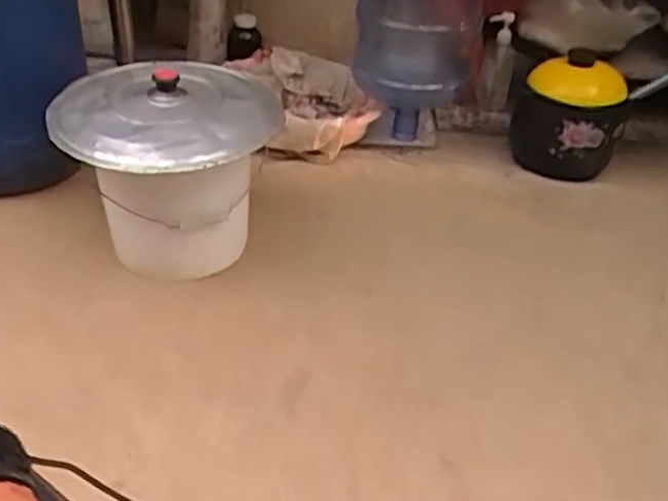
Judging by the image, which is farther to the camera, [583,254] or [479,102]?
[479,102]

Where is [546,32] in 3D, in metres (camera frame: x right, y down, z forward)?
(0.494, -0.506, 1.682)

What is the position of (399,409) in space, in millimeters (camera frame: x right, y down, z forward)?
(95, 232, 1053)

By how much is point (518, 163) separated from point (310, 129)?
450 mm

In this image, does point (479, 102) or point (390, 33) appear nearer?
point (390, 33)

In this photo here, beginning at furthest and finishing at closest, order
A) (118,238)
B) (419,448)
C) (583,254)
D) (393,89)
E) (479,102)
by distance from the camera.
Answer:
(479,102), (393,89), (583,254), (118,238), (419,448)

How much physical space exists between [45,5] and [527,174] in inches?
39.13

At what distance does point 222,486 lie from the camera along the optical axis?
945 mm

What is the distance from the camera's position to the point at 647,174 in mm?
1562

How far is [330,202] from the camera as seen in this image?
54.83 inches

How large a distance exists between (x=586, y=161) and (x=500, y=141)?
212 mm

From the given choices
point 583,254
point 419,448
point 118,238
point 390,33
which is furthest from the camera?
point 390,33

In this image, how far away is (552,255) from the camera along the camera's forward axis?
1347 millimetres

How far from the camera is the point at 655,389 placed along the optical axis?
1.219 m

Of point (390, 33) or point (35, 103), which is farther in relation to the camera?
point (390, 33)

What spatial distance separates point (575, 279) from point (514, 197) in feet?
0.734

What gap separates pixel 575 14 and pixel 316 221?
0.740m

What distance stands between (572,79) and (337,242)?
0.637 metres

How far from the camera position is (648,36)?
165.2 centimetres

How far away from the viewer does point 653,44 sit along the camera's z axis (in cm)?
165.1

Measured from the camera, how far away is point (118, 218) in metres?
1.135

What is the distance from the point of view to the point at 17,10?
120.8cm

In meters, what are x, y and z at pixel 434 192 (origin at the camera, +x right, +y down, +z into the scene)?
(0.212, -0.123, 1.530)
